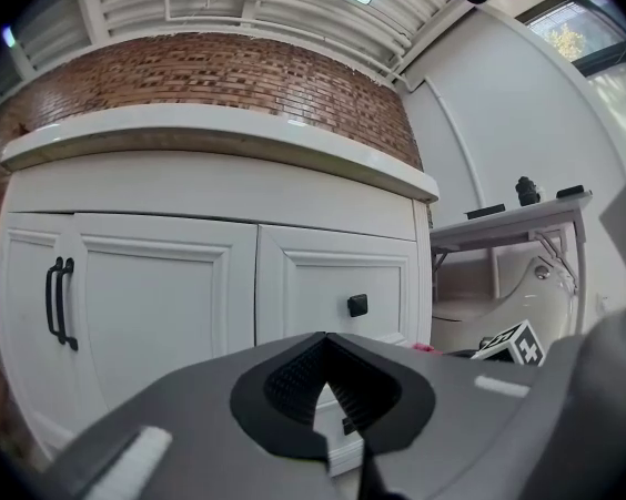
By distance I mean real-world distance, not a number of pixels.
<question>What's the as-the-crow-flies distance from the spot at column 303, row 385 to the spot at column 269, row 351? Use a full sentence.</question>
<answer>The vector from the spot at column 303, row 385 to the spot at column 269, row 351 has a length of 1.1 in.</answer>
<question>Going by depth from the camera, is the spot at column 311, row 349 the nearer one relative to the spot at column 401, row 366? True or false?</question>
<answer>false</answer>
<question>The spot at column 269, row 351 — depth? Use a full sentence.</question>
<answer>The distance from the camera to the spot at column 269, row 351 comes out to 3.1 in.</answer>
